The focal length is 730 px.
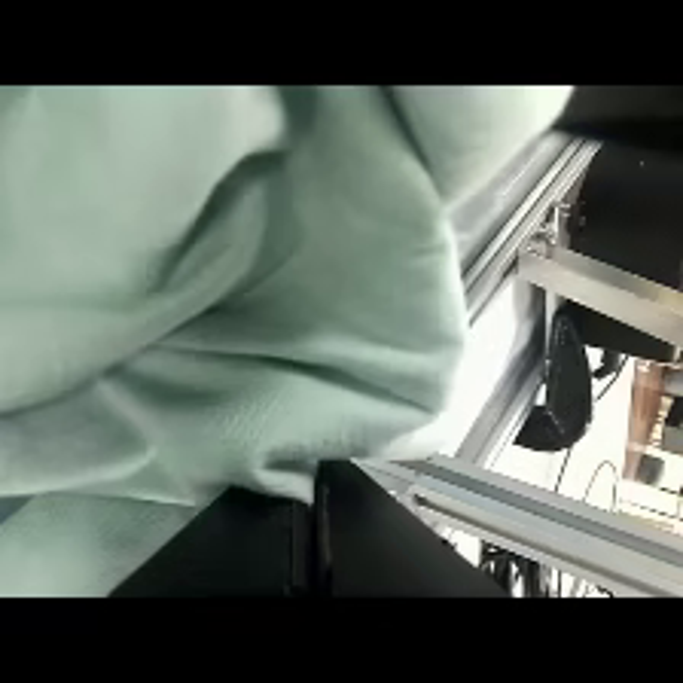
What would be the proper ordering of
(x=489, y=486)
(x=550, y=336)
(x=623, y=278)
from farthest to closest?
(x=550, y=336) → (x=623, y=278) → (x=489, y=486)

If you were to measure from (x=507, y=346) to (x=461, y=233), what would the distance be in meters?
0.122

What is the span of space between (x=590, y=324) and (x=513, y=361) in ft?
0.336

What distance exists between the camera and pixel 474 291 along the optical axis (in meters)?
0.409

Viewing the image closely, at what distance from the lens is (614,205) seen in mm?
515

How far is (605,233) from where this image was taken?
0.517 meters

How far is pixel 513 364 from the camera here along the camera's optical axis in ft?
1.630

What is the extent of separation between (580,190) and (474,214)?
18.0cm

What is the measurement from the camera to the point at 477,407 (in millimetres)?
455

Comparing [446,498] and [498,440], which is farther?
[498,440]

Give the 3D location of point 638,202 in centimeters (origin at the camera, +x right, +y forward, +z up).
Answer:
(22.1, 50.6, 10.4)

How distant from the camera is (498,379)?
47.7cm

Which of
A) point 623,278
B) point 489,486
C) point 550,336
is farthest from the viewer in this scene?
point 550,336

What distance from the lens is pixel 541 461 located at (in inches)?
24.04

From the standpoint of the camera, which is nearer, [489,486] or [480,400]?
[489,486]

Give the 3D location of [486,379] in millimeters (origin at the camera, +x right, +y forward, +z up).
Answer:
(105, 459, -16)

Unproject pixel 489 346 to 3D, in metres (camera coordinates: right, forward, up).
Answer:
(0.105, 0.449, 0.005)

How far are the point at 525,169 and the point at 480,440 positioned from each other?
0.171 meters

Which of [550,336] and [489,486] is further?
[550,336]

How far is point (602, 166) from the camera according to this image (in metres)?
0.528

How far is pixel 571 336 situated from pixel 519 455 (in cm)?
10.0

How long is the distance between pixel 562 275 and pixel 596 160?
0.444ft

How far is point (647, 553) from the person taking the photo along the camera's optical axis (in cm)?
27.7
